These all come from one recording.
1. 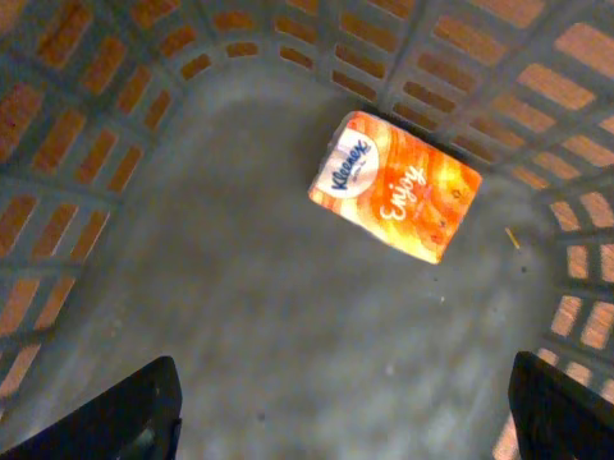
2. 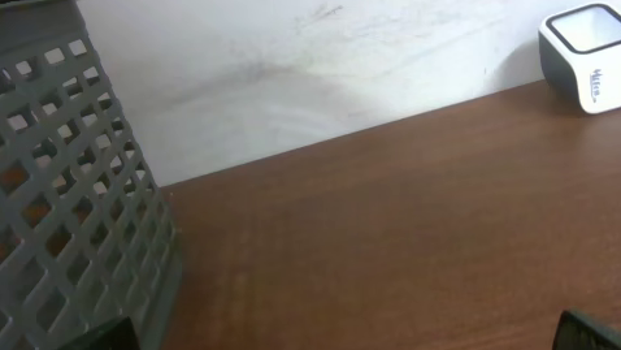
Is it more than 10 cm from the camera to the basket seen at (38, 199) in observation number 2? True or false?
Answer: True.
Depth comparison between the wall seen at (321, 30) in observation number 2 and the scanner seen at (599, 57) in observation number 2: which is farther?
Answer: The wall.
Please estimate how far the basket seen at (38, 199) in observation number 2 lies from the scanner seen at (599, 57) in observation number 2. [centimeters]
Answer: 51.7 cm.
